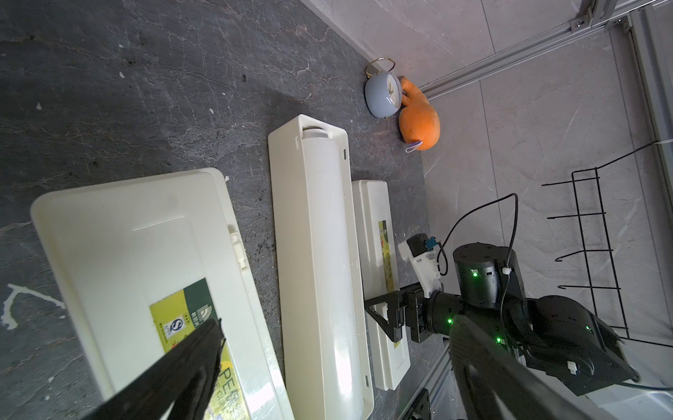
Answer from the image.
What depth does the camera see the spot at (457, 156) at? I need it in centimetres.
72.9 cm

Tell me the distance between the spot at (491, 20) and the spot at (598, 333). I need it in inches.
23.0 in

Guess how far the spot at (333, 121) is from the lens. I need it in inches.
16.3 in

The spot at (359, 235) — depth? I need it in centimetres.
40.5 cm

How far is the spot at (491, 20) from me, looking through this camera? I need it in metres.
0.522 m

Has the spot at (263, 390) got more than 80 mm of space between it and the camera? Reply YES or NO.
YES

